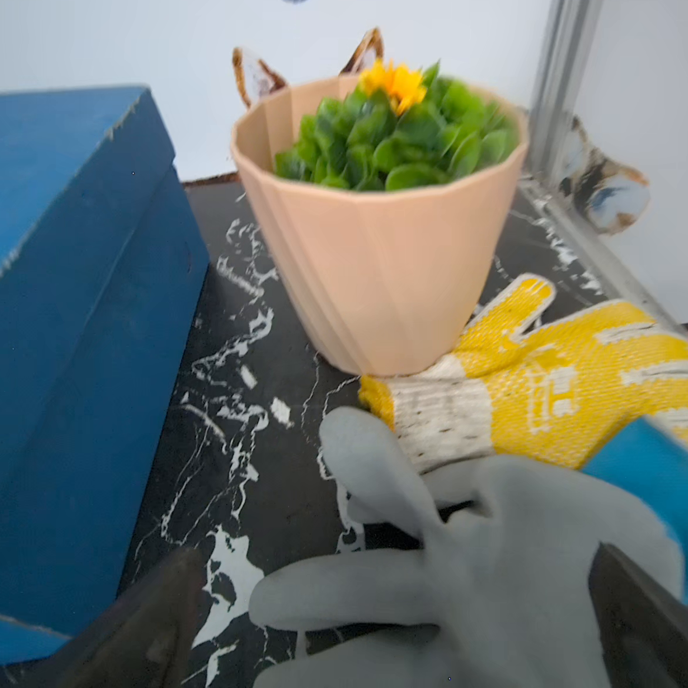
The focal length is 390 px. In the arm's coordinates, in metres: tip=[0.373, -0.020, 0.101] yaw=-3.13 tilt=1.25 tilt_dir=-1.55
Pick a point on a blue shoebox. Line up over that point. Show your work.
Blue shoebox: at (27, 248)
Where the gripper would land: (402, 625)
Offset right in the image ≈ -0.129 m
Offset up in the image ≈ 0.085 m
Image right, in the arm's axes = (cos(yaw), sin(yaw)) = (cos(-3.13), sin(-3.13)) = (-1.000, -0.012)
Image up, in the arm's axes = (-sin(yaw), cos(yaw)) = (0.012, -1.000)
Move = offset right × image right + offset up × image up = -0.129 × (-1.000, -0.012) + 0.085 × (0.012, -1.000) = (0.130, -0.083) m
Target = tip + move = (0.373, -0.020) + (0.130, -0.083) = (0.503, -0.103) m
Length of the move = √(0.130² + (-0.083)²) = 0.154 m
Lined up already (within 0.02 m)? 0.154 ≥ 0.02, so no
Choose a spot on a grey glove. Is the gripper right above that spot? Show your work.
Grey glove: at (486, 595)
Where the gripper would land: (402, 625)
Offset right in the image ≈ 0.030 m
Offset up in the image ≈ 0.009 m
Image right, in the arm's axes = (cos(yaw), sin(yaw)) = (cos(-3.13), sin(-3.13)) = (-1.000, -0.012)
Image up, in the arm's axes = (-sin(yaw), cos(yaw)) = (0.012, -1.000)
Move = offset right × image right + offset up × image up = 0.030 × (-1.000, -0.012) + 0.009 × (0.012, -1.000) = (-0.030, -0.009) m
Target = tip + move = (0.373, -0.020) + (-0.030, -0.009) = (0.343, -0.029) m
Length of the move = √((-0.030)² + (-0.009)²) = 0.031 m
Lined up (within 0.02 m)? 0.031 ≥ 0.02, so no
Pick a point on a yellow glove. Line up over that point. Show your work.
Yellow glove: at (537, 395)
Where the gripper would land: (402, 625)
Offset right in the image ≈ 0.071 m
Offset up in the image ≈ 0.099 m
Image right, in the arm's axes = (cos(yaw), sin(yaw)) = (cos(-3.13), sin(-3.13)) = (-1.000, -0.012)
Image up, in the arm's axes = (-sin(yaw), cos(yaw)) = (0.012, -1.000)
Move = offset right × image right + offset up × image up = 0.071 × (-1.000, -0.012) + 0.099 × (0.012, -1.000) = (-0.070, -0.100) m
Target = tip + move = (0.373, -0.020) + (-0.070, -0.100) = (0.303, -0.120) m
Length of the move = √((-0.070)² + (-0.100)²) = 0.122 m
Lined up already (within 0.02 m)? 0.122 ≥ 0.02, so no
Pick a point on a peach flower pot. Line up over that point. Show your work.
Peach flower pot: at (384, 260)
Where the gripper would land: (402, 625)
Offset right in the image ≈ -0.007 m
Offset up in the image ≈ 0.102 m
Image right, in the arm's axes = (cos(yaw), sin(yaw)) = (cos(-3.13), sin(-3.13)) = (-1.000, -0.012)
Image up, in the arm's axes = (-sin(yaw), cos(yaw)) = (0.012, -1.000)
Move = offset right × image right + offset up × image up = -0.007 × (-1.000, -0.012) + 0.102 × (0.012, -1.000) = (0.008, -0.102) m
Target = tip + move = (0.373, -0.020) + (0.008, -0.102) = (0.381, -0.122) m
Length of the move = √(0.008² + (-0.102)²) = 0.102 m
Lined up already (within 0.02 m)? 0.102 ≥ 0.02, so no
